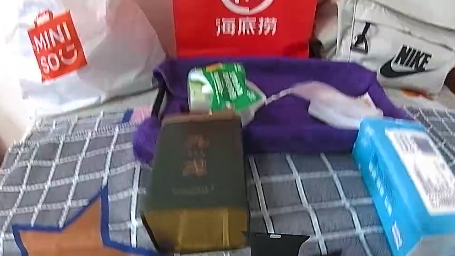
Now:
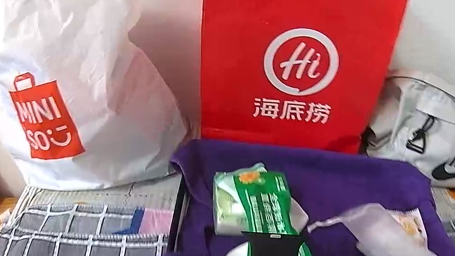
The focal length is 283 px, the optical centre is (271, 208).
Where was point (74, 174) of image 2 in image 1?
[77, 90]
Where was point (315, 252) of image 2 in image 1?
[273, 118]
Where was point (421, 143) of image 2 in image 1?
[363, 45]
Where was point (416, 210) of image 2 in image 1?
[366, 93]
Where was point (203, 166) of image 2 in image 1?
[179, 75]
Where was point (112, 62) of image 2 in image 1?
out of view
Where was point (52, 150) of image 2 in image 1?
[61, 69]
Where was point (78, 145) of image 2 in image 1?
[82, 60]
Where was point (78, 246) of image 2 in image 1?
[79, 141]
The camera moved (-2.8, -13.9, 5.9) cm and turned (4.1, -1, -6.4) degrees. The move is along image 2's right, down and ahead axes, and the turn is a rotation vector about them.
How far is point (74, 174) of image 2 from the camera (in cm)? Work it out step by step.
Same point in image 1: (77, 90)
Lens distortion: too large to triangulate
Depth ≈ 26.9 cm
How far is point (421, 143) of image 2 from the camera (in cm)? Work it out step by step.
Same point in image 1: (363, 45)
Lens distortion: too large to triangulate
Depth ≈ 37.9 cm
